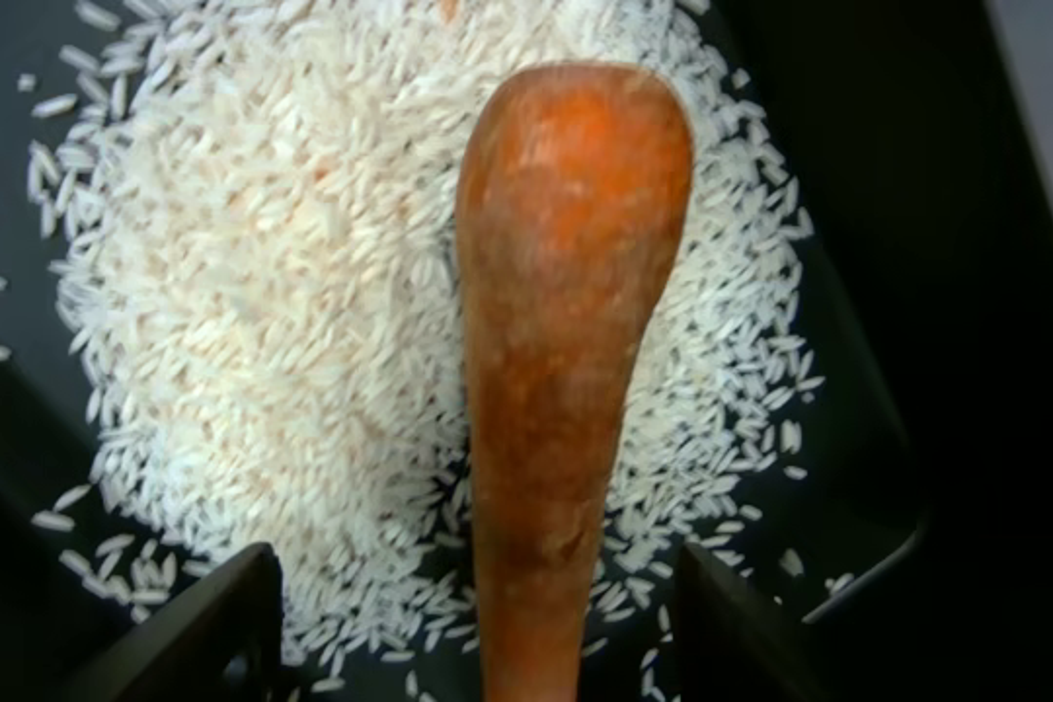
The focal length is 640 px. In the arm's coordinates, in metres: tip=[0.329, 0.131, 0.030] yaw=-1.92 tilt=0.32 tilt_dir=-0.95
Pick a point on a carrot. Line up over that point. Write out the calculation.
Carrot: pixel (578, 164)
Going straight down, the gripper lands at: (441, 476)
Gap right in the picture ≈ 0.014 m
Gap up in the picture ≈ 0.060 m
Picture right, in the arm's axes = (cos(yaw), sin(yaw)) = (cos(-1.92), sin(-1.92)) = (-0.342, -0.940)
Picture up, in the arm's axes = (-sin(yaw), cos(yaw)) = (0.940, -0.342)
Move = gap right × picture right + gap up × picture up = 0.014 × (-0.342, -0.940) + 0.060 × (0.940, -0.342) = (0.052, -0.034) m
Goal = tip + move = (0.329, 0.131) + (0.052, -0.034) = (0.381, 0.097) m
Distance to move = √(0.052² + (-0.034)²) = 0.062 m
Lined up to begin with (within 0.02 m)? 0.062 ≥ 0.02, so no
